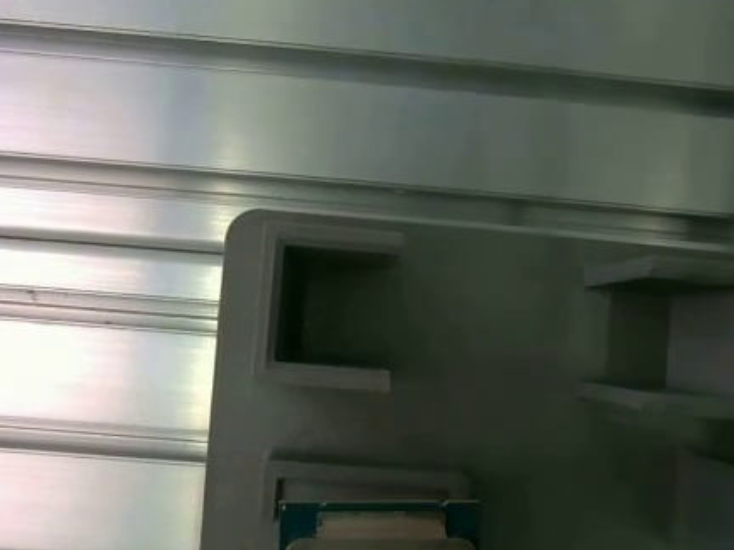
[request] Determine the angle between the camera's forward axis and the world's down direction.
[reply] About 6 deg.
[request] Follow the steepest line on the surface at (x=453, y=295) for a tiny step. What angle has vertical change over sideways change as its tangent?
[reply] About 0 deg.
